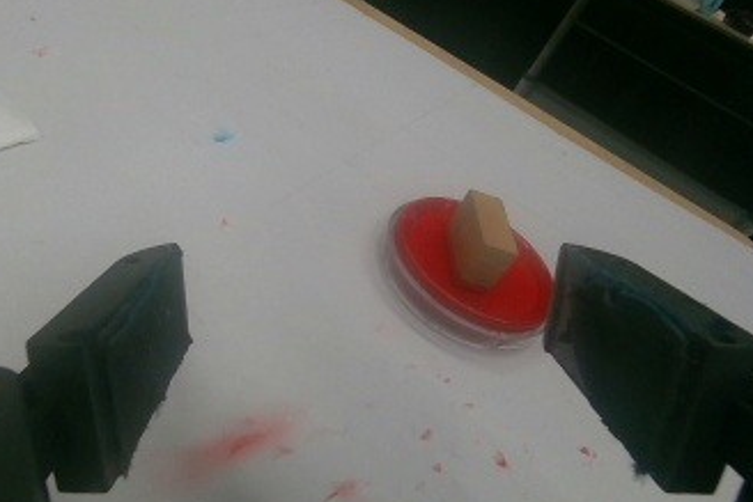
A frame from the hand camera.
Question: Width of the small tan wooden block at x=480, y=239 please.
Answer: 2.4 cm

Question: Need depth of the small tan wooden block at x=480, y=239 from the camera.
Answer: 18.6 cm

